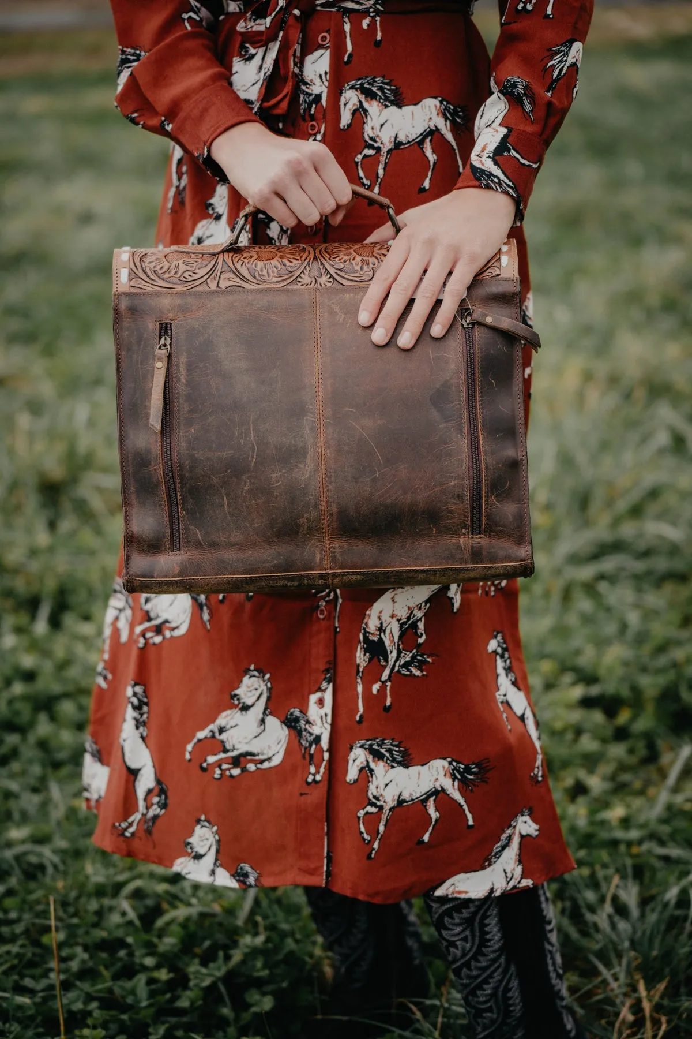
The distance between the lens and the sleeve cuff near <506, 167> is 1.27 m.
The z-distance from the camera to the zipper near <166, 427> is 1.26 m.
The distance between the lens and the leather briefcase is 1.24 m.
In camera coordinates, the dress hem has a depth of 1.38 m.
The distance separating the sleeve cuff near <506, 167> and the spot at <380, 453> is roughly 0.28 m.
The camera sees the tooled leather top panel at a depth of 1.27 m.
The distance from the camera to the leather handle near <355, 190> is 1.26 m.
